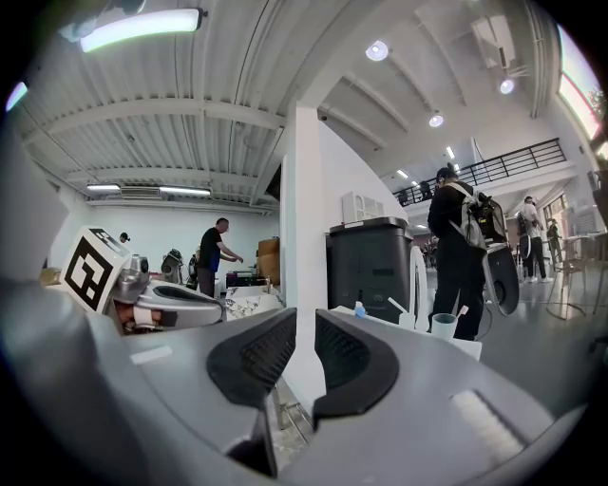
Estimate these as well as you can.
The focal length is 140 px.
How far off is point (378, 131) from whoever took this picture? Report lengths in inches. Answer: From where the picture was taken, point (378, 131) is about 180.0 inches away.
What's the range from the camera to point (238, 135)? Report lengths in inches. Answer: The range from the camera to point (238, 135) is 69.9 inches.
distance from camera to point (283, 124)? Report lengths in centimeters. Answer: Looking through the camera, point (283, 124) is about 151.3 centimeters away.
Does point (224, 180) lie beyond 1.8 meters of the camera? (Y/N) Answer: Y
